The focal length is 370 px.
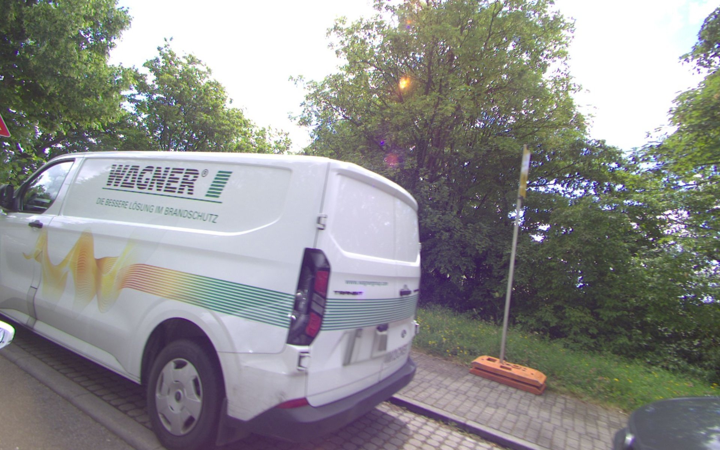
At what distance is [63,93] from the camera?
799 cm

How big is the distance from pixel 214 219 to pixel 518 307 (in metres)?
8.86

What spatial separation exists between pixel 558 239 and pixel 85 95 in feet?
36.4

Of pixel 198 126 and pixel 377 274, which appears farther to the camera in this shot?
pixel 198 126

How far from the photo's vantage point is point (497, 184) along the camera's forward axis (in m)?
12.3

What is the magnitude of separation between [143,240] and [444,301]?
9354mm

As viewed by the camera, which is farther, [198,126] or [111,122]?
[198,126]

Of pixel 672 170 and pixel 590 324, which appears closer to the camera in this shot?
pixel 672 170

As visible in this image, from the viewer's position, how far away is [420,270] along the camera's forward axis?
328 centimetres

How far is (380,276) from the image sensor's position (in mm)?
2481

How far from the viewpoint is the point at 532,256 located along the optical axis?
9051mm

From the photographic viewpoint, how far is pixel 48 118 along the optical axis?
820 cm

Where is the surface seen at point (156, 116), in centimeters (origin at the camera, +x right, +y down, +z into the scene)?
(-1533, -849, 2764)

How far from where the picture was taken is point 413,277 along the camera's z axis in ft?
9.90

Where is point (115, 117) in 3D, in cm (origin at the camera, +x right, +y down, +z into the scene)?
(-519, -239, 780)

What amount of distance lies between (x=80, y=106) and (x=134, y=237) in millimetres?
6944

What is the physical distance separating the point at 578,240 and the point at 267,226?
8.01m

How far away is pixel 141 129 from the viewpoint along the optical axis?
991 inches

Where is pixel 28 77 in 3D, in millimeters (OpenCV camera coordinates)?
(-7043, -3212, 7831)

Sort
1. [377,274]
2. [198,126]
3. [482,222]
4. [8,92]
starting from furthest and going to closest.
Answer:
[198,126], [482,222], [8,92], [377,274]

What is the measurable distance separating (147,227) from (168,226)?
219mm

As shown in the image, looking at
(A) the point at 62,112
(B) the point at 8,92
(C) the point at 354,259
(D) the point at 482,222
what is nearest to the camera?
(C) the point at 354,259

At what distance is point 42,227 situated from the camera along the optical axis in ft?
11.0
